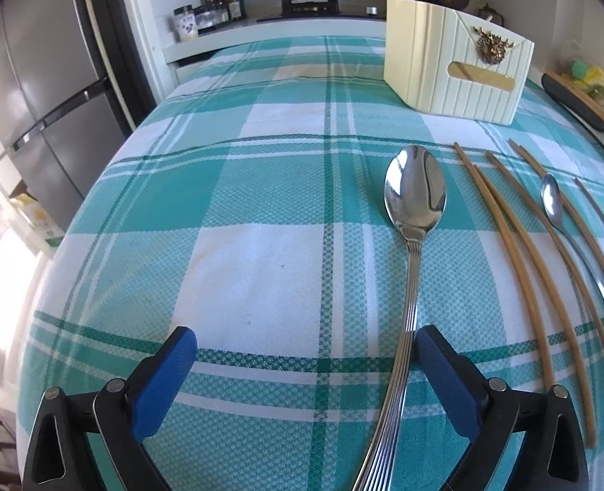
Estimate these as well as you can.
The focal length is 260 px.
Prompt: Depth to the surface at (x=378, y=204), please.
Response: about 15.8 centimeters

Prompt: i need the depth for the surface at (x=387, y=206)
Response: about 14.7 centimeters

Prompt: Tell me how far into the scene the surface at (x=413, y=412) sits, measured from the camera.
Response: about 8.7 centimeters

